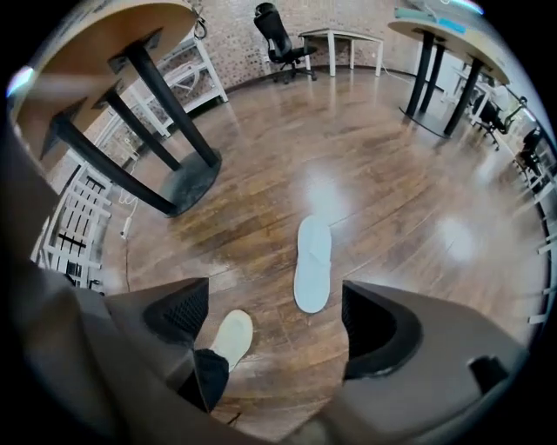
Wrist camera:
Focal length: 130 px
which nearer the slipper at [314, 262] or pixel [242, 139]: the slipper at [314, 262]
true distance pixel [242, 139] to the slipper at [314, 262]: 88.1 centimetres
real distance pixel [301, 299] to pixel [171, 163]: 119.5 centimetres
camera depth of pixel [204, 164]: 76.8 centimetres
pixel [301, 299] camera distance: 36.6 centimetres
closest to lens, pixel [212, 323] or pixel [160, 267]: pixel [212, 323]
